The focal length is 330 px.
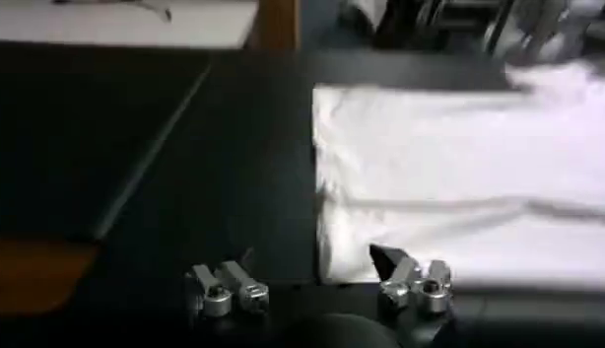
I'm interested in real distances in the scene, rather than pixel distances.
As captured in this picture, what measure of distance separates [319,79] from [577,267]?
441 mm

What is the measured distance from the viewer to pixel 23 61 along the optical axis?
633 millimetres

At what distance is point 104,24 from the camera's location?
0.864 metres

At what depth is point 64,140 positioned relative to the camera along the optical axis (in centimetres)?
43.1

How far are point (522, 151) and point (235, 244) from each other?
1.220 feet

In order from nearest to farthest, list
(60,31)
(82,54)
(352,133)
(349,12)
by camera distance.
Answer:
1. (352,133)
2. (82,54)
3. (60,31)
4. (349,12)

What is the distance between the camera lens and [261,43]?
1268 millimetres

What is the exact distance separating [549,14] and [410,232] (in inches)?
74.03

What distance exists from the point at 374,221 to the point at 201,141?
0.820 feet

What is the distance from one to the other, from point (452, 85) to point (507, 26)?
285.7 centimetres

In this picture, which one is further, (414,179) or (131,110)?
(131,110)

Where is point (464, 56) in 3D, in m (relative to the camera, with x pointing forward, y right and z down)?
(0.671, 0.333, -0.241)

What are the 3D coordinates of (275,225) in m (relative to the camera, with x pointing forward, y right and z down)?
(0.322, -0.027, 0.051)

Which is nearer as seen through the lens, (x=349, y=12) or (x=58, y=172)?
(x=58, y=172)

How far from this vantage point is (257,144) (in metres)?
0.427

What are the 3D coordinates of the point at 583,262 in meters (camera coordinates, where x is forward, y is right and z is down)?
(0.289, 0.249, 0.079)

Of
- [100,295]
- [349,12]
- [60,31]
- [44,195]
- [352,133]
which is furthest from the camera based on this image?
[349,12]

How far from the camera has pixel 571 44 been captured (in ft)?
8.938

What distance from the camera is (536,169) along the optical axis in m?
0.386

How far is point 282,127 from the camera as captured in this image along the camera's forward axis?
46.0 centimetres

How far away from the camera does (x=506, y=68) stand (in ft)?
2.037

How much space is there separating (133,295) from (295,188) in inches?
7.25
